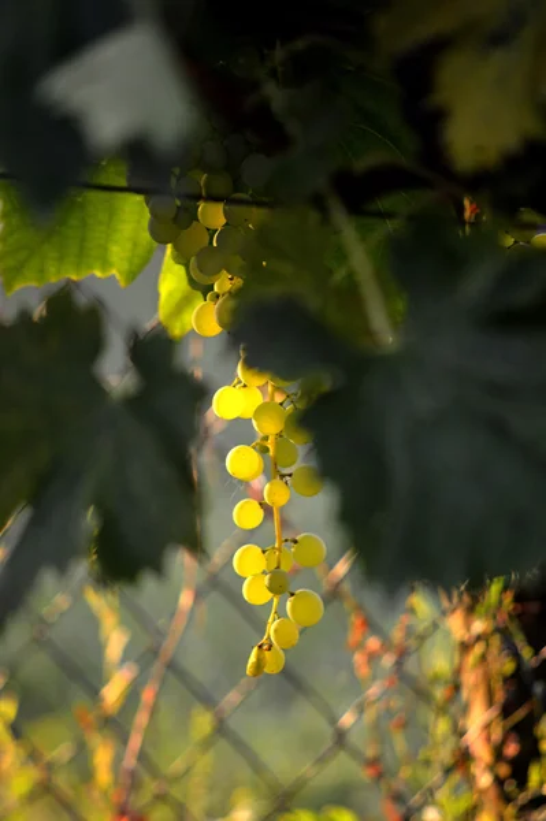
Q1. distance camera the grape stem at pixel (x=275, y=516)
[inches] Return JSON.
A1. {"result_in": 24.5}

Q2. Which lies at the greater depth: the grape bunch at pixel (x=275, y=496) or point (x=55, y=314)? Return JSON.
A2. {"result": "grape bunch at pixel (x=275, y=496)"}

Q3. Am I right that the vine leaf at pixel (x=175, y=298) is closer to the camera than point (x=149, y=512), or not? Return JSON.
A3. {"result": false}

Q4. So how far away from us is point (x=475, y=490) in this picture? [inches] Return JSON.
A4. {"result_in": 17.0}

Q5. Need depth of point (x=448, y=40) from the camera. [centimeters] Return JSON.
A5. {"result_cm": 48.6}

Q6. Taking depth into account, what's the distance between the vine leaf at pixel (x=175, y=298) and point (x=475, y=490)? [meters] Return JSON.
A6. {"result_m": 0.304}

